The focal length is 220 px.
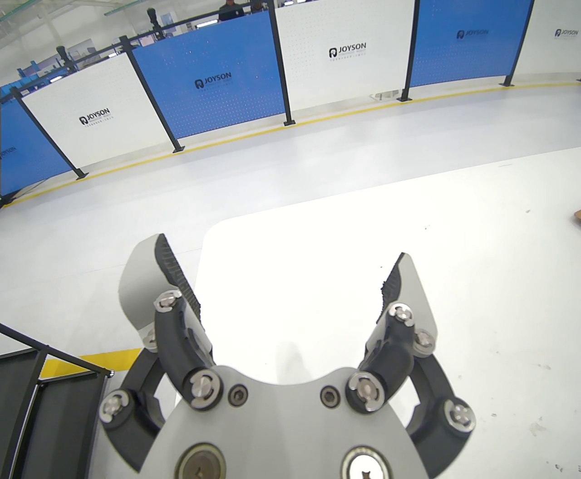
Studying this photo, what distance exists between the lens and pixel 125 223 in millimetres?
1753

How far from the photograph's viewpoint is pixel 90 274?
4.836 ft

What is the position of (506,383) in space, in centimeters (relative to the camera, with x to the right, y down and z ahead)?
(22.5, 13.9, 19.6)

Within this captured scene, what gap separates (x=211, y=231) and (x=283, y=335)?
0.838 feet

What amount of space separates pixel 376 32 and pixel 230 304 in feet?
9.165

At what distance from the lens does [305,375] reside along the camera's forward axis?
23.9 cm

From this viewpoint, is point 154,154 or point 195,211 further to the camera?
point 154,154

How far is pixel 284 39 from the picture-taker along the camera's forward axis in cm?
187.7

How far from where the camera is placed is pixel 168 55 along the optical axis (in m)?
1.837

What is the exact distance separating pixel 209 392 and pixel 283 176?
185.0cm

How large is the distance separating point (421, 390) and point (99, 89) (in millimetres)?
2996

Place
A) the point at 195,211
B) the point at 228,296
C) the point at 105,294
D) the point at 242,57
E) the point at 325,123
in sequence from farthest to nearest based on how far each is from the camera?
the point at 325,123, the point at 242,57, the point at 195,211, the point at 105,294, the point at 228,296

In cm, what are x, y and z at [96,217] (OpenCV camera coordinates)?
(-170.5, -25.8, 190.6)

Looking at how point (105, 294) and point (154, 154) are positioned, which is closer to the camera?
point (105, 294)

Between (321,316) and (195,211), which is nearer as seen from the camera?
(321,316)

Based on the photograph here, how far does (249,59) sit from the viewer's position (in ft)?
6.415

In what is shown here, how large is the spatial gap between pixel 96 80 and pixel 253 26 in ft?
5.057

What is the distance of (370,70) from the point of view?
2.143m

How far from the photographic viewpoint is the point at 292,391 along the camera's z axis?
61 millimetres

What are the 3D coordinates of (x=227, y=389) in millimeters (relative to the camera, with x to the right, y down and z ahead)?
(-16, 42, 61)

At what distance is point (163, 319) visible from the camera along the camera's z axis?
0.081 meters

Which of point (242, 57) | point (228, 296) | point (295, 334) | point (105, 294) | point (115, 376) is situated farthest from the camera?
point (242, 57)

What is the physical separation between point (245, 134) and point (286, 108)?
530 millimetres
